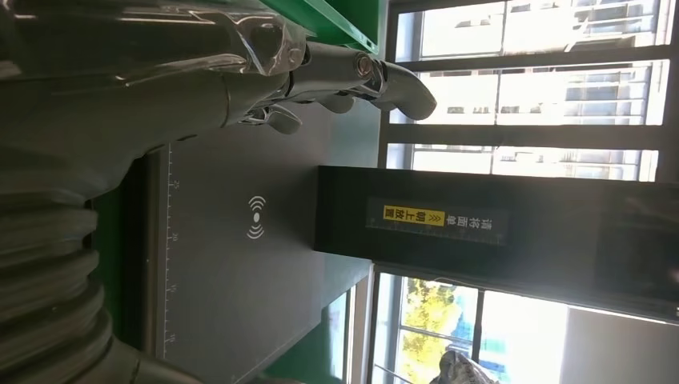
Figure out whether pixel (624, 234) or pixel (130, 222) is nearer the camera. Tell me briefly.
That would be pixel (130, 222).
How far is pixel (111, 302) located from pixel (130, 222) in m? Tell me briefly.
approx 0.064 m
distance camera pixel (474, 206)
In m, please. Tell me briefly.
Looks like 0.444 m.
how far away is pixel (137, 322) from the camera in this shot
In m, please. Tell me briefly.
I'd estimate 0.272 m.
